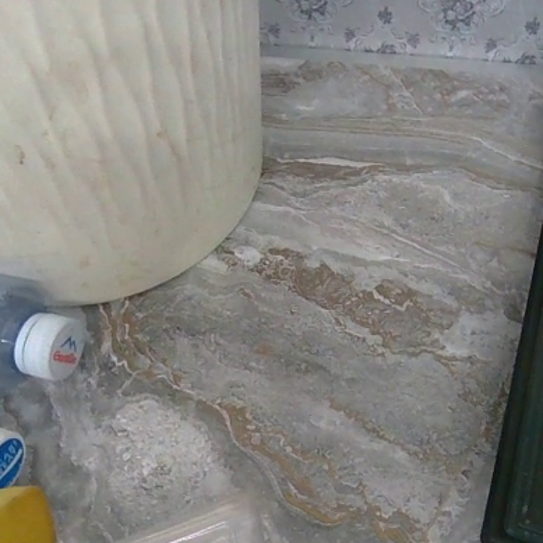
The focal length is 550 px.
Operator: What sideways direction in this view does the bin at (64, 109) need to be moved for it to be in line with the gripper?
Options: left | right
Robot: right
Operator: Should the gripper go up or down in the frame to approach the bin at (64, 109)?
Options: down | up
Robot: up
